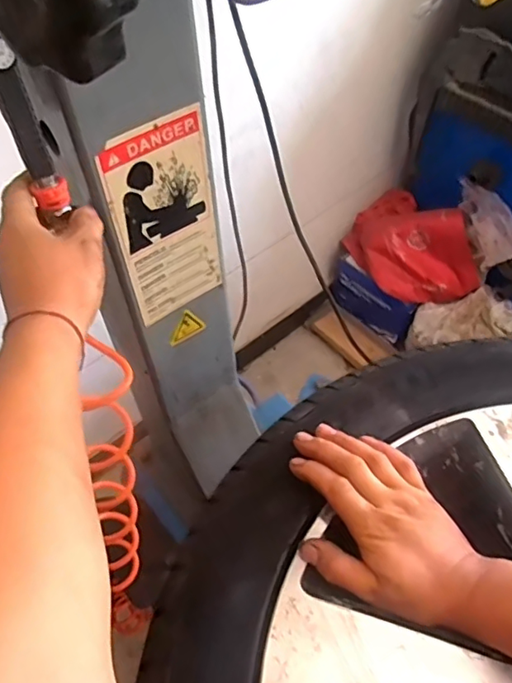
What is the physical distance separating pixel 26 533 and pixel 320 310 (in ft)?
4.867

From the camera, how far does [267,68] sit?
113.7 centimetres

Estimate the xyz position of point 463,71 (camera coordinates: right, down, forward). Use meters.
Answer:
(0.452, -0.588, 1.221)

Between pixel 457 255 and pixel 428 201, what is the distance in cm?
22.0

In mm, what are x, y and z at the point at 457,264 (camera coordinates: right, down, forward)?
(516, -197, 1437)

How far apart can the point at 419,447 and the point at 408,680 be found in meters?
0.178

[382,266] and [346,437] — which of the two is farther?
[382,266]

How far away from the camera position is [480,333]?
1462 millimetres

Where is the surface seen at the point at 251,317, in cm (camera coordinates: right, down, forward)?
(-1.3, -6.6, 153.9)

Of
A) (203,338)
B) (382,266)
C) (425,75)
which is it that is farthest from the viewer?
(382,266)

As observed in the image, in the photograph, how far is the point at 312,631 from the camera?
392 millimetres

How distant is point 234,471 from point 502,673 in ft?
0.780

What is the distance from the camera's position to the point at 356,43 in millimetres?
1164

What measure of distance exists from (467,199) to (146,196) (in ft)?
3.573

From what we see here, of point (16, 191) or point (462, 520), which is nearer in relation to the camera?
point (16, 191)

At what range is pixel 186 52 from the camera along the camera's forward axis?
42.8cm

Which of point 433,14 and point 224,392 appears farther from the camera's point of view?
point 433,14

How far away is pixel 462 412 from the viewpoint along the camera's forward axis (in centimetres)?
49.7

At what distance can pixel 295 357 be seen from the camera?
1650 millimetres

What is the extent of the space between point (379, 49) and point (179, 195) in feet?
2.988

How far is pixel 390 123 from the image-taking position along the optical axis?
1.401m

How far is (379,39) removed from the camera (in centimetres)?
117.2

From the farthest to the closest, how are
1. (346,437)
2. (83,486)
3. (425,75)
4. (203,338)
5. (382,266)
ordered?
(382,266) > (425,75) > (203,338) > (346,437) > (83,486)
